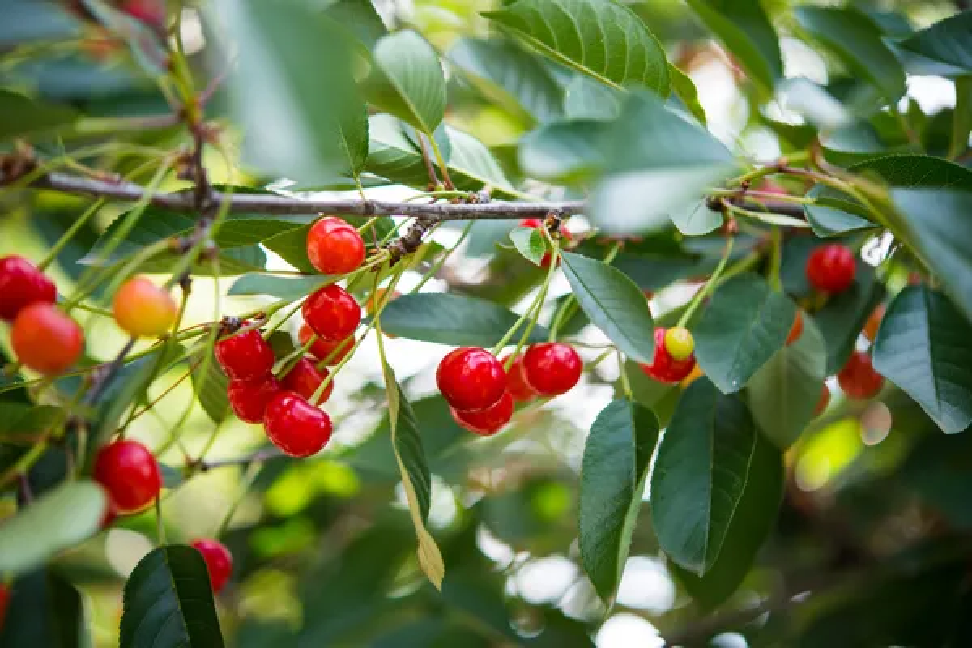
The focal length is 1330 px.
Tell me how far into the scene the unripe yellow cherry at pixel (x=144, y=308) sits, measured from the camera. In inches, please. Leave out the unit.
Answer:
13.6
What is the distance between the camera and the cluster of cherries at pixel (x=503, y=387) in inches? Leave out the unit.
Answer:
16.8
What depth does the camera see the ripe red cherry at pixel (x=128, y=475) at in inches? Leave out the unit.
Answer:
14.3
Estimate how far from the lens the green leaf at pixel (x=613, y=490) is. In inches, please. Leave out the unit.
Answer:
16.9
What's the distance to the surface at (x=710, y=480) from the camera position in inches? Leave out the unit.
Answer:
17.7
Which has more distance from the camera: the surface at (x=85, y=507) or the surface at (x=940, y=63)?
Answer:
surface at (x=940, y=63)
